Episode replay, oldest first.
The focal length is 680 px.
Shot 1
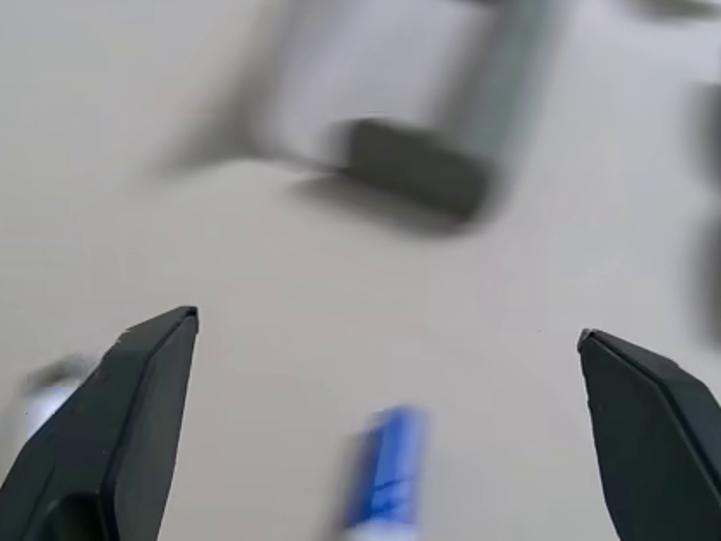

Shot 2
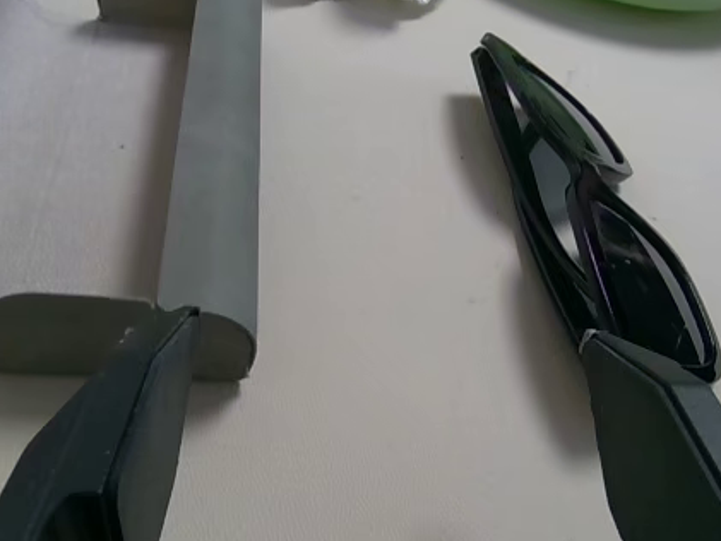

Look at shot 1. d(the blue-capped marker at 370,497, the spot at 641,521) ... 9.8 cm
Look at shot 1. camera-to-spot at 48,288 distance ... 22.1 cm
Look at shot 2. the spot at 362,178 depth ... 22.5 cm
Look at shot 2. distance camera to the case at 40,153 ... 20.3 cm
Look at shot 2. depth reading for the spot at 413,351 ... 18.3 cm
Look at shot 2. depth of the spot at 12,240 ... 18.0 cm
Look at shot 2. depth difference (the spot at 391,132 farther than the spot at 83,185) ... 4.7 cm
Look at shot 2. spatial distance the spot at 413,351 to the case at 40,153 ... 12.8 cm
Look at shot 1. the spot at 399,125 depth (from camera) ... 23.2 cm
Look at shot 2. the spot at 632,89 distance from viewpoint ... 29.6 cm
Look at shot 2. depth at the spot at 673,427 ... 9.3 cm
